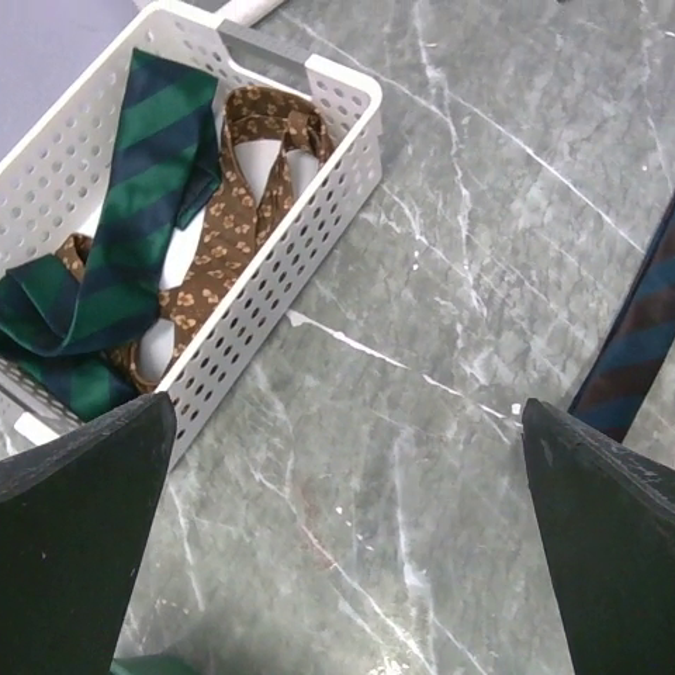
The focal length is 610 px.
How big is the gap between the gripper tips and the white basket near [35, 203] in centimeters? Tell me briefly.
Around 39.3 centimeters, I'd say.

